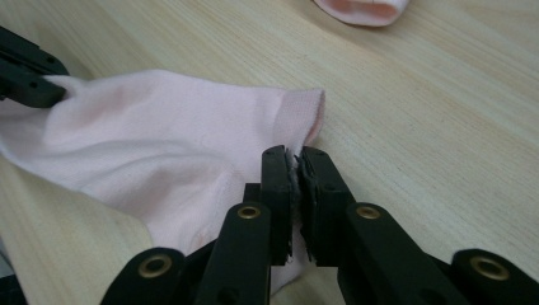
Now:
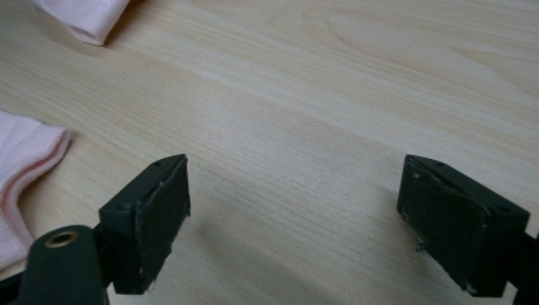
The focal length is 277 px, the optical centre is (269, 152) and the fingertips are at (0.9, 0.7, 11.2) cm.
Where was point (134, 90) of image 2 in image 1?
[404, 119]
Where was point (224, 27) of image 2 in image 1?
[517, 56]
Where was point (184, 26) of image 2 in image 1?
[458, 43]
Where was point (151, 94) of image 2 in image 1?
[429, 131]
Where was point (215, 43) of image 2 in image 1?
[507, 79]
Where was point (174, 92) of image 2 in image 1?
[460, 136]
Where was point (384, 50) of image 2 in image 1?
out of view
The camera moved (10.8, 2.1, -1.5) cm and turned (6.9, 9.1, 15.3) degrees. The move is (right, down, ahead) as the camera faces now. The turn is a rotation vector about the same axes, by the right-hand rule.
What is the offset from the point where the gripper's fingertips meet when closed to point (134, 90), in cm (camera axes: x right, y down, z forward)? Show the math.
In image 1: (404, 119)
Lens distortion: small
With the camera's turn undone = (404, 119) rotated by (-6.9, -9.1, -15.3) degrees = (344, 127)
Disparity in x = 344 - 134 = 210 px
Pixels from centre = 344 - 269 = 75 px
Depth = (focal length * move right - pixels from centre * move ahead) / disparity = (277 * 10.8 - 75 * (-1.5)) / 210 = (2991.6 - (-112.5)) / 210 = 3104.1 / 210 = 14.8 cm
Right of the camera = (x - centre x) * depth / focal length = (134 - 269) * 14.8 / 277 = -7.2 cm
Down from the camera = (y - centre y) * depth / focal length = (90 - 152) * 14.8 / 277 = -3.3 cm
From the fingertips = (right, down, depth) - fingertips = (-7.2, -3.3, 14.8) - (0.9, 0.7, 11.2) = (-8.1, -4.0, 3.6) cm
Is that point where the fingertips would close? no
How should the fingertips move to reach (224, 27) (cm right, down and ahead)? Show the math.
In image 1: (517, 56)
Lens distortion: small
With the camera's turn undone = (517, 56) rotated by (-6.9, -9.1, -15.3) degrees = (416, 53)
Disparity in x = 416 - 224 = 192 px
Pixels from centre = 416 - 269 = 147 px
Depth = (focal length * move right - pixels from centre * move ahead) / disparity = (277 * 10.8 - 147 * (-1.5)) / 192 = (2991.6 - (-220.5)) / 192 = 3212.1 / 192 = 16.7 cm
Right of the camera = (x - centre x) * depth / focal length = (224 - 269) * 16.7 / 277 = -2.7 cm
Down from the camera = (y - centre y) * depth / focal length = (27 - 152) * 16.7 / 277 = -7.5 cm
From the fingertips = (right, down, depth) - fingertips = (-2.7, -7.5, 16.7) - (0.9, 0.7, 11.2) = (-3.6, -8.2, 5.5) cm
Is that point where the fingertips would close? no
